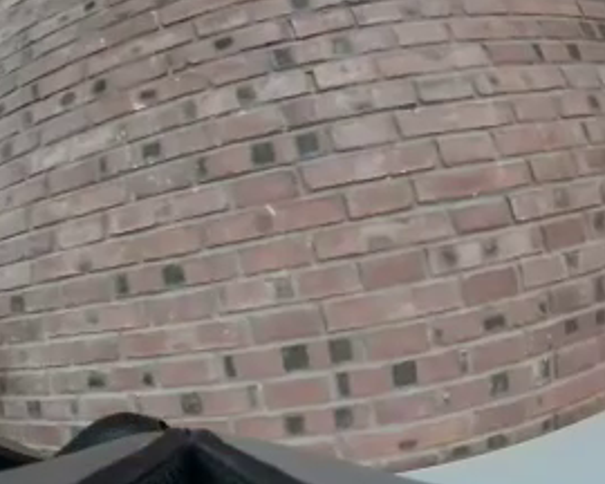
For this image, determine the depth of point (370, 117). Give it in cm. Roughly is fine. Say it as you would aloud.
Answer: sixty-one centimetres
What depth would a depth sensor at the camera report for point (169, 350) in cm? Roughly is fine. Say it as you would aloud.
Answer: fifty-five centimetres
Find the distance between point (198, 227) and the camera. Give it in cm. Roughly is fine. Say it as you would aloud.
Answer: fifty-seven centimetres
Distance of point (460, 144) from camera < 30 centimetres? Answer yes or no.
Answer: no
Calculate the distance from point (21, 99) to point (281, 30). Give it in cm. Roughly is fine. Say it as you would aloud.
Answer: sixty centimetres
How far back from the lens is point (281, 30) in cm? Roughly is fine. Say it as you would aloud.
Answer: sixty-one centimetres
